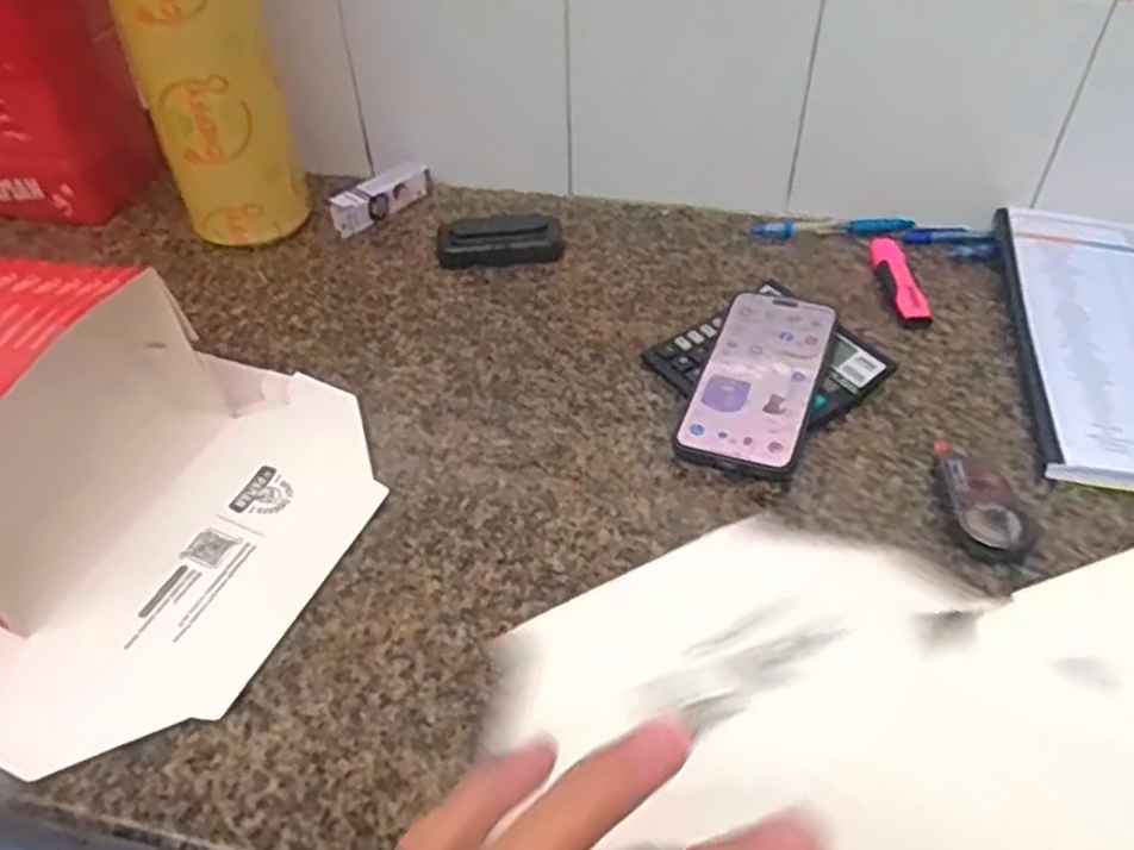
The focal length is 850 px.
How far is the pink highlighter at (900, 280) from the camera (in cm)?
67.7
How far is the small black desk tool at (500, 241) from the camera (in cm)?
72.7
